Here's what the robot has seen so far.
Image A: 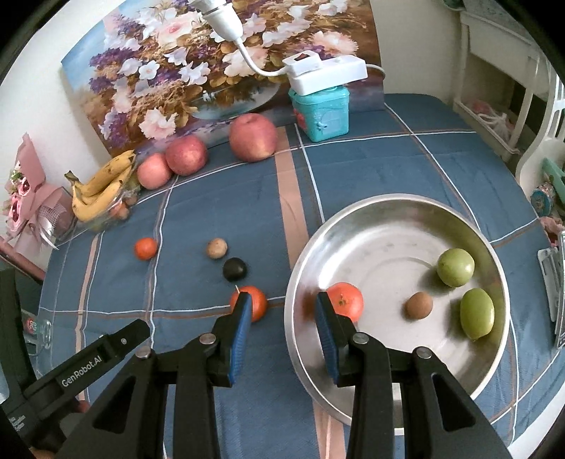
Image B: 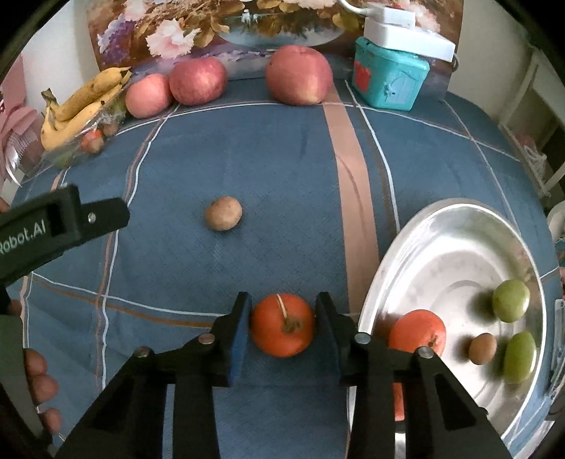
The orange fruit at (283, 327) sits ten centimetres from the camera.
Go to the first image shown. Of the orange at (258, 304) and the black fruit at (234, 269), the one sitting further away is the black fruit.
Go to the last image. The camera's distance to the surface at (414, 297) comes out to thirteen centimetres.
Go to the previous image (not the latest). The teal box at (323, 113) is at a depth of twenty-seven centimetres.
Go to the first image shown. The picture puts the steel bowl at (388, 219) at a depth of twenty-one centimetres.
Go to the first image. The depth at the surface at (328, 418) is fourteen centimetres.
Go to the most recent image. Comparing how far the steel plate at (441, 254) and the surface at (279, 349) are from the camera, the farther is the steel plate at (441, 254).
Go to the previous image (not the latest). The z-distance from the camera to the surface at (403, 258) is twenty centimetres.
